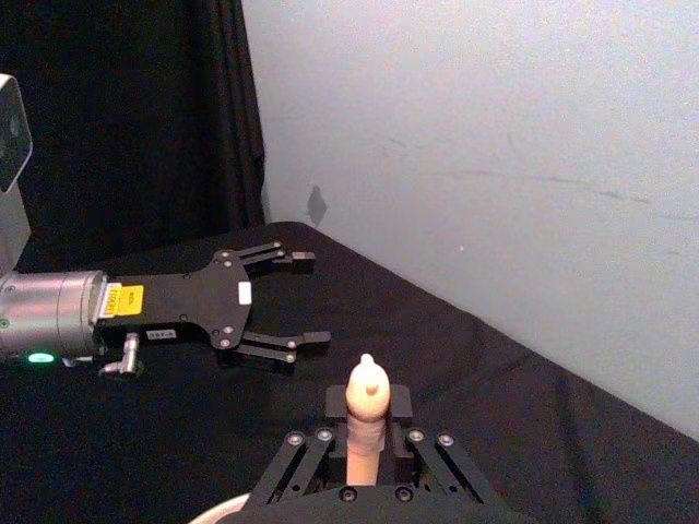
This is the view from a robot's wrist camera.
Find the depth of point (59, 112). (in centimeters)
71.9 cm.
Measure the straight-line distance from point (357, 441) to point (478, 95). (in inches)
15.0 in.
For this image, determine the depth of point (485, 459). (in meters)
0.323 m.
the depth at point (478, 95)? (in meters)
0.427 m.
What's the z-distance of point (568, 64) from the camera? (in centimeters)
34.8 cm.
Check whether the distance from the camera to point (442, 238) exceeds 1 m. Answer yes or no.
No.
